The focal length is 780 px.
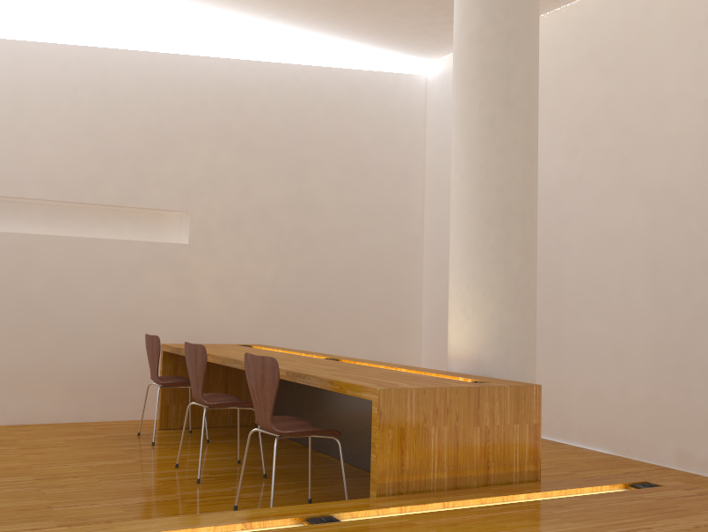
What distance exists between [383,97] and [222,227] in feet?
6.50

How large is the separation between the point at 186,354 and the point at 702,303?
2.98 metres

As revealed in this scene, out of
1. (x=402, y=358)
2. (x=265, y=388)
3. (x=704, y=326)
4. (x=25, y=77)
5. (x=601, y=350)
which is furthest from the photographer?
(x=402, y=358)

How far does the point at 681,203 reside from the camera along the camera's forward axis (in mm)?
4756

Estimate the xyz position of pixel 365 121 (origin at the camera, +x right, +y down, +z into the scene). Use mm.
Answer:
(103, -1310, 7042)

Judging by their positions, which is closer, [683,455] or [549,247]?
[683,455]

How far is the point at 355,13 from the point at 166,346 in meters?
2.93

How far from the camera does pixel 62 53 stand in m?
5.84

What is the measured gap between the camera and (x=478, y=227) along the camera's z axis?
371 centimetres

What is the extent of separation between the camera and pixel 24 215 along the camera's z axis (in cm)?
588

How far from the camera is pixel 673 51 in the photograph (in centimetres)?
486

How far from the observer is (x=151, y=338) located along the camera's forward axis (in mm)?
5098

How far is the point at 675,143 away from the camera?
4.82 meters

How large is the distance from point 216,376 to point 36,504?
2.39 m

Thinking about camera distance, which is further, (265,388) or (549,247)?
(549,247)

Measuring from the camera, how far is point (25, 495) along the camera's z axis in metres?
3.58

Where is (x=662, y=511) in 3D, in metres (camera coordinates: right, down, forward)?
(1.06, 0.84, 2.71)

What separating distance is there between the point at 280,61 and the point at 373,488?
4801 mm

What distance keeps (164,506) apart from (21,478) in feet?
3.09

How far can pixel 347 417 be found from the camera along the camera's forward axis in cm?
458

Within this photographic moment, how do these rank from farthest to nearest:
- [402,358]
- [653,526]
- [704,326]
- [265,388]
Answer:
[402,358] > [704,326] > [265,388] > [653,526]

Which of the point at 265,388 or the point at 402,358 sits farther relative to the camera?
the point at 402,358

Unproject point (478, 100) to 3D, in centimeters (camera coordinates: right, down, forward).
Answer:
(60, -79, 375)
